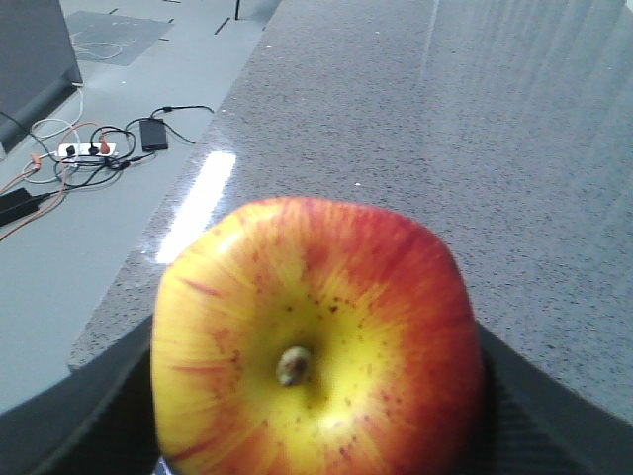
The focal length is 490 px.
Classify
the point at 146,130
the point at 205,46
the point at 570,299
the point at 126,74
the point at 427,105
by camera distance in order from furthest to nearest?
the point at 205,46, the point at 126,74, the point at 146,130, the point at 427,105, the point at 570,299

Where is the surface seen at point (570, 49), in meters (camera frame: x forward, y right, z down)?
(0.790, 0.411, -0.278)

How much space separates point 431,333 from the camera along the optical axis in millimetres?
89

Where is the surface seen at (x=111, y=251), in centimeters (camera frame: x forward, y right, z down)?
(157.9, -65.5, 9.5)

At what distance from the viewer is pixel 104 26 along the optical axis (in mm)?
2886

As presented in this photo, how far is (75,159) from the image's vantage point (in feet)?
6.153

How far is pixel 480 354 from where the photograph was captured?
0.094 meters

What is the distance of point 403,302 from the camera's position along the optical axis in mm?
90

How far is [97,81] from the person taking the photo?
2397mm

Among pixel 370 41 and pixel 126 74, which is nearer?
pixel 370 41

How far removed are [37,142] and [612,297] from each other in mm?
2128

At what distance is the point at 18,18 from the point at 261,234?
2.257 metres

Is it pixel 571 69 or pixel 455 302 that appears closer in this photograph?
pixel 455 302

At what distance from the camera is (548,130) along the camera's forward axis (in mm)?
602

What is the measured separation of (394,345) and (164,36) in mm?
3077

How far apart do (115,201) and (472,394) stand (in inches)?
72.02

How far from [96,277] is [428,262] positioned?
157.2 cm

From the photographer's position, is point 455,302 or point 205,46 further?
point 205,46

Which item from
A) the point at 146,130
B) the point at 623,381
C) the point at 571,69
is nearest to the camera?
the point at 623,381

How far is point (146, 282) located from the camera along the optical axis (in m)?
0.395

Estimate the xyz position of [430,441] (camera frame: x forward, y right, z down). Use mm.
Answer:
(84, 20, 38)

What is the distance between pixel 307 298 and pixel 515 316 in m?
0.340

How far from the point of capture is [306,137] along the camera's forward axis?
1.857 feet
